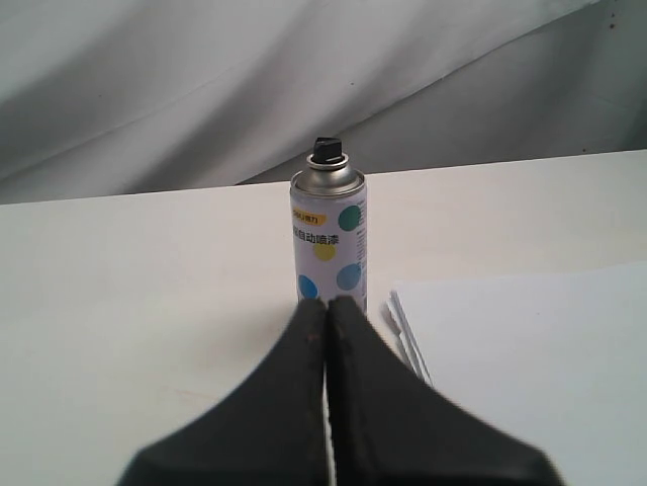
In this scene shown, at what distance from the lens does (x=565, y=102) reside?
1037 mm

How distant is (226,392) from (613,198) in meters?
0.518

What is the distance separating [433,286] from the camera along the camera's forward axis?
0.458 metres

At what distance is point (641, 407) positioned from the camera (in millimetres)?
334

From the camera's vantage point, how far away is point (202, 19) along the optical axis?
2.591 ft

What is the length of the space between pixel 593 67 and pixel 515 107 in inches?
6.70

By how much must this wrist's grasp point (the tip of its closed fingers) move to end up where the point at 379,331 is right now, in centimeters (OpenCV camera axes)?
(4.7, 6.2, 30.3)

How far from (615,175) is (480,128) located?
1.266ft

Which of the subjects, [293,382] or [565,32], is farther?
[565,32]

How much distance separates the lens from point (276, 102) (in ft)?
2.920

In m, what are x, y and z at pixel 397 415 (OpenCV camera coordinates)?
(0.010, 0.026, 0.067)

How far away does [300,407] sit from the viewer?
7.0 centimetres

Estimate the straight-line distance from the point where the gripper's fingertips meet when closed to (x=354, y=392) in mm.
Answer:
45

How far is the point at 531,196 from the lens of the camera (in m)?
0.634

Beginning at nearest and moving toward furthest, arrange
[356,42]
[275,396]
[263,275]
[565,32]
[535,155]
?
1. [275,396]
2. [263,275]
3. [356,42]
4. [565,32]
5. [535,155]

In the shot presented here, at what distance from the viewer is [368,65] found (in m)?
0.911

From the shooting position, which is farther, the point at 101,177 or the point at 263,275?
the point at 101,177

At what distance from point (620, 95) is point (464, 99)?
336mm

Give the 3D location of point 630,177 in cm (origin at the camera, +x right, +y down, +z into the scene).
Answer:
(41.1, -5.7, 67.0)

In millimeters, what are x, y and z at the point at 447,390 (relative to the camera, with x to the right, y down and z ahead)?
(89, 120, 354)

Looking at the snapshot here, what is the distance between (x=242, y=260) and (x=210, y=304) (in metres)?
0.074

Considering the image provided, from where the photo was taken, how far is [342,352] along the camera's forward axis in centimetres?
8.9

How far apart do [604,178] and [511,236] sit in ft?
0.720

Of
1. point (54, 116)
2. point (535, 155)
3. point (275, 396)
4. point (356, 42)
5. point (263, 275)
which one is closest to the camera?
point (275, 396)

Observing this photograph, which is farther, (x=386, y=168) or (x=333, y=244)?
(x=386, y=168)

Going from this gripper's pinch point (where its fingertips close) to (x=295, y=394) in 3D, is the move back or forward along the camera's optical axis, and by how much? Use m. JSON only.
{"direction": "back", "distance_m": 0.046}

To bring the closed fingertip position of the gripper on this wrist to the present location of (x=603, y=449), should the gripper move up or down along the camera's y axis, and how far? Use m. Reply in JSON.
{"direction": "down", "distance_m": 0.108}
